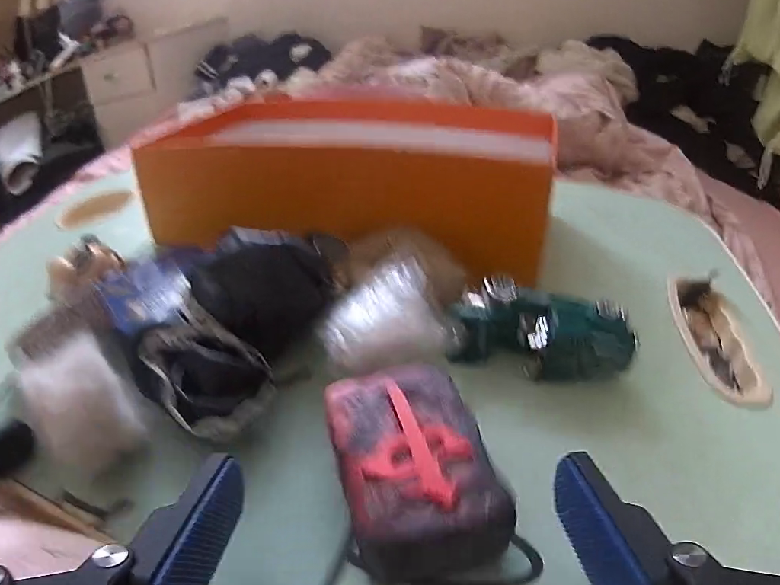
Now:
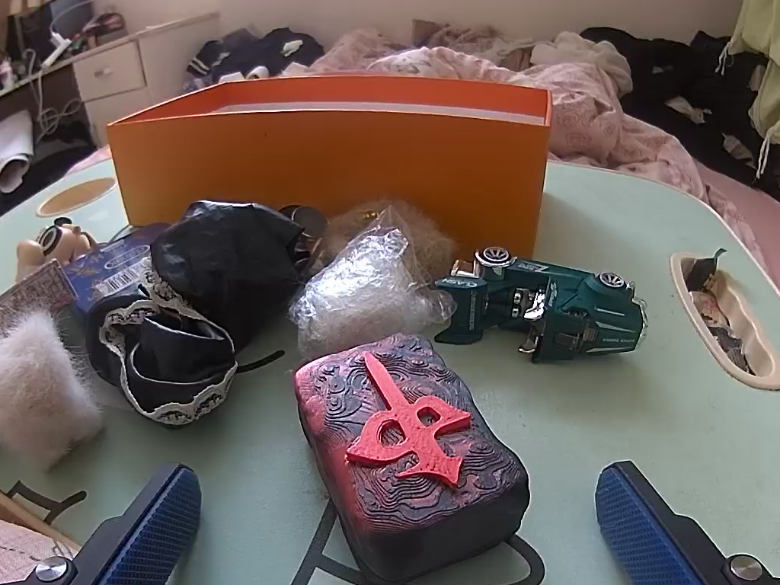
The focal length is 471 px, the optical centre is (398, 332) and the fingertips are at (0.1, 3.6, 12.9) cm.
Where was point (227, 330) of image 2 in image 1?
[263, 355]
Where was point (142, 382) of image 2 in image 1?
[187, 403]
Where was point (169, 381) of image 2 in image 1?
[212, 402]
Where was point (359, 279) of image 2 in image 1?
[384, 312]
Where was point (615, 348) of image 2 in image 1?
[611, 368]
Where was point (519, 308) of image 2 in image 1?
[524, 332]
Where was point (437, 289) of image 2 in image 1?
[451, 318]
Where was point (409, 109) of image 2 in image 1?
[423, 137]
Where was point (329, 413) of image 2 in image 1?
[353, 433]
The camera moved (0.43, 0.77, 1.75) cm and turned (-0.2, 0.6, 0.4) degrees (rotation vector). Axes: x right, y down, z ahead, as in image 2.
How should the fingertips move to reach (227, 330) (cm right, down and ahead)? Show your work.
In image 1: (263, 355)
Lens distortion: too large to triangulate
Depth by eye ≈ 14.3 cm
Right of the camera ≈ -5.5 cm
Down from the camera ≈ -0.1 cm
From the fingertips = (right, down, depth) - fingertips = (-5.5, -0.1, 14.3) - (0.1, 3.6, 12.9) = (-5.6, -3.7, 1.4) cm
Between the fingers? no
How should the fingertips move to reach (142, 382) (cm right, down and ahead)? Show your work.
In image 1: (187, 403)
Lens distortion: too large to triangulate
Depth by eye ≈ 11.8 cm
Right of the camera ≈ -7.2 cm
Down from the camera ≈ 1.4 cm
From the fingertips = (right, down, depth) - fingertips = (-7.2, 1.4, 11.8) - (0.1, 3.6, 12.9) = (-7.3, -2.2, -1.1) cm
Between the fingers? no
